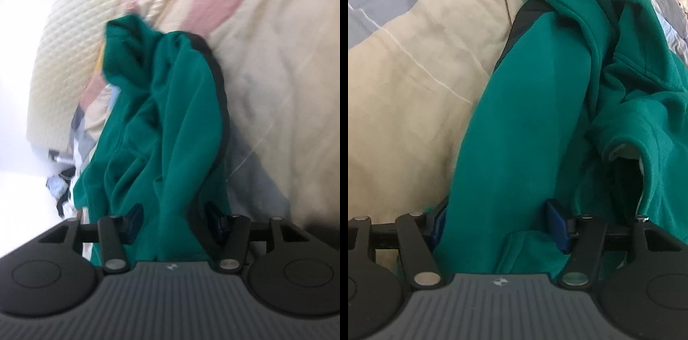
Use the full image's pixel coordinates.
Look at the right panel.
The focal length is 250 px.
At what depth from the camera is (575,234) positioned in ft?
0.33

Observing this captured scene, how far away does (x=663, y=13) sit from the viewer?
48.0 centimetres

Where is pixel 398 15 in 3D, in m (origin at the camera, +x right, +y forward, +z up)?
(-0.102, 0.167, 0.131)

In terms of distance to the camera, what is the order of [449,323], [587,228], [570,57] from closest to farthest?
[449,323] < [587,228] < [570,57]

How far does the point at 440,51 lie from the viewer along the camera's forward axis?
7.35 inches

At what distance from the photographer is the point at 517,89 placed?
15.1cm

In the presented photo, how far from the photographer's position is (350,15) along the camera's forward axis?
14.0 cm

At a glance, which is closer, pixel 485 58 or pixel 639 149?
pixel 639 149

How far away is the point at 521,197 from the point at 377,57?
0.477 ft

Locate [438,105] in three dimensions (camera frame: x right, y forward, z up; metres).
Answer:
(-0.059, 0.177, 0.048)

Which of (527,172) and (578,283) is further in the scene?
(527,172)

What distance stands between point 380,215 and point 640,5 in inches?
11.47

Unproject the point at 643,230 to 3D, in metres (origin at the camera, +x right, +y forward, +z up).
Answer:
(0.049, 0.088, -0.025)

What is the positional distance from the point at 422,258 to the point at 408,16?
7.92 inches

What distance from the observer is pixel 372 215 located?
133mm

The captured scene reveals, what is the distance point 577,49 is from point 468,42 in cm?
9.9

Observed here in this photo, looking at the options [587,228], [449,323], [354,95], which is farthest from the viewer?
[354,95]

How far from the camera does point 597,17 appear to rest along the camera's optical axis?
0.21 m

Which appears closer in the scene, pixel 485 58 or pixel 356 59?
pixel 356 59

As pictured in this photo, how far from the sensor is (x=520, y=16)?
224 millimetres

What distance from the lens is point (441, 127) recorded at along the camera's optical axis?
0.17 metres

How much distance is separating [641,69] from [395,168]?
0.764 ft

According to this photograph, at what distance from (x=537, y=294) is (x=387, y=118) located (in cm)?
14.7
